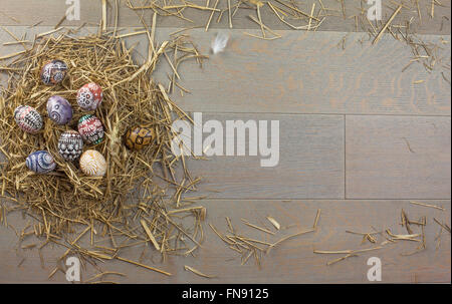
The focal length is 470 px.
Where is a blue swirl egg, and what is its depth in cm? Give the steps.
Location: (40, 162)
Opposite edges: (26, 160), (55, 165)
Apparent size = √((55 - 26)² + (165 - 160)²) = 29 px
True size ≈ 5.5 cm
Depth = focal length × true size / apparent size = 470 × 5.5 / 29 = 89.1 cm
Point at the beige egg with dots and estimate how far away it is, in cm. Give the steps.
Location: (92, 164)
Opposite edges: (83, 153), (103, 175)
Apparent size = √((103 - 83)² + (175 - 153)²) = 30 px
True size ≈ 5.6 cm
Depth = focal length × true size / apparent size = 470 × 5.6 / 30 = 87.7 cm
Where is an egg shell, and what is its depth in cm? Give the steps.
Location: (70, 145)
Opposite edges: (69, 160), (71, 130)
Apparent size = √((71 - 69)² + (160 - 130)²) = 30 px
True size ≈ 5.4 cm
Depth = focal length × true size / apparent size = 470 × 5.4 / 30 = 84.6 cm
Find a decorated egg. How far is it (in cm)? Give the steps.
Location: (139, 137)
Opposite edges: (126, 141), (154, 132)
Apparent size = √((154 - 126)² + (141 - 132)²) = 29 px
True size ≈ 5.6 cm
Depth = focal length × true size / apparent size = 470 × 5.6 / 29 = 90.8 cm
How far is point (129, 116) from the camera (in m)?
0.924
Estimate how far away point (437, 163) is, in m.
0.977
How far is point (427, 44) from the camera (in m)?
0.974
